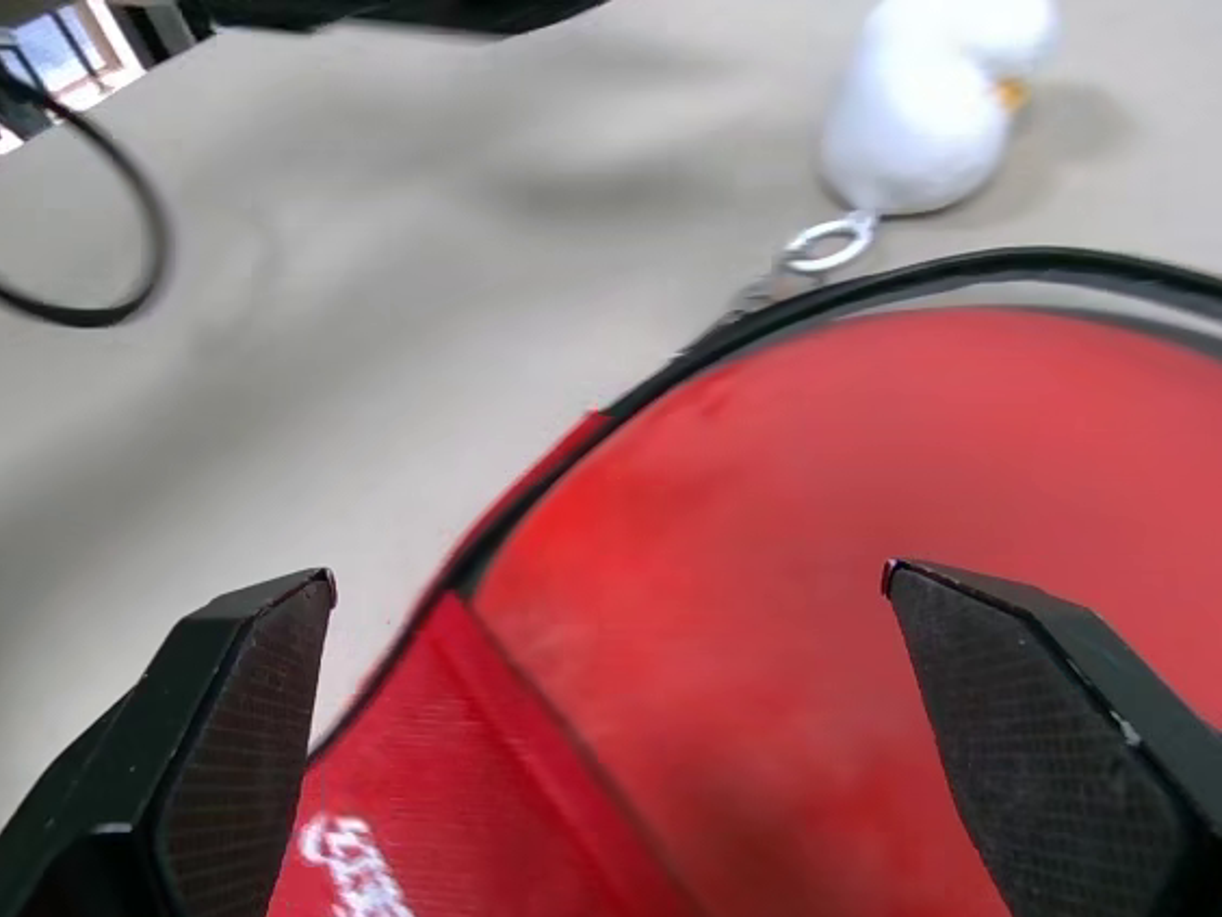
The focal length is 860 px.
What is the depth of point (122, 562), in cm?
25.3
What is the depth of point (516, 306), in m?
0.26
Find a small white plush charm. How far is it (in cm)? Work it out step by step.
Location: (915, 131)
Opposite edges: (854, 64), (1008, 127)
Apparent span = √((1008 - 854)² + (127 - 64)²) = 166 px
Physical span ≈ 4.3 cm
Distance = focal length × physical span / apparent span = 860 × 4.3 / 166 = 22.3 cm
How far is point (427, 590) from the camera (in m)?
0.20
